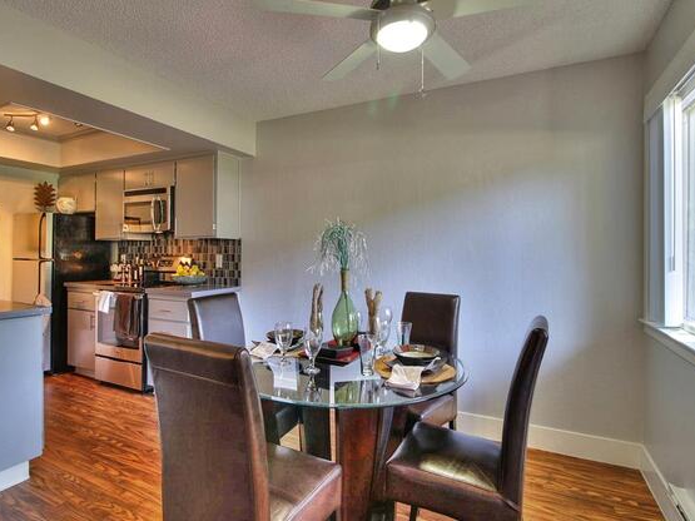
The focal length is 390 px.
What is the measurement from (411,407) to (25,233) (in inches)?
167

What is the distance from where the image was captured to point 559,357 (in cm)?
258

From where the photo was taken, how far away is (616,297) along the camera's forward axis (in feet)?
8.08

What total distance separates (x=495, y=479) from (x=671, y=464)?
1204 mm

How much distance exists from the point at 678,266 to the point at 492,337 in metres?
1.11

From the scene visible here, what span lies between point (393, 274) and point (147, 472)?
205 centimetres

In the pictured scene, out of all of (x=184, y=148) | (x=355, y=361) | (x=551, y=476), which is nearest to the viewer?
(x=355, y=361)

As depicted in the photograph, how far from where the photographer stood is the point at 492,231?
2.75 m

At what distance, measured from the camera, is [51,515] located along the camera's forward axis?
1.89 m

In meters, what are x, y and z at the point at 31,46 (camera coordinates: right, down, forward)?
(-1.65, -1.11, 2.03)

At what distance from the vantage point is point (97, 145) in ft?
12.9

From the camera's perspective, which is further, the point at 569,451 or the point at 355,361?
the point at 569,451

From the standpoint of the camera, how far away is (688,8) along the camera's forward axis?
1.75 meters

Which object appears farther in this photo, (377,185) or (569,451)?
(377,185)

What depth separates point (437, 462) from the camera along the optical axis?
1.44 meters

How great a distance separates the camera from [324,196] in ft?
11.0

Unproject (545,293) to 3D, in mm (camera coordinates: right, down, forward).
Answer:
(1299, 218, 2618)

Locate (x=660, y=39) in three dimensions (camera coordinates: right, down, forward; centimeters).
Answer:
(166, -117, 212)

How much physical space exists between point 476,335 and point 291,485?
1905 mm

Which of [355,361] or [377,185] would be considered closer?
[355,361]

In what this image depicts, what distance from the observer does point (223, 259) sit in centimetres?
390

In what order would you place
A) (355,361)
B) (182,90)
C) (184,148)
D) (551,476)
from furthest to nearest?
(184,148), (182,90), (551,476), (355,361)

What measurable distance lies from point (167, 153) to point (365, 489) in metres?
3.35
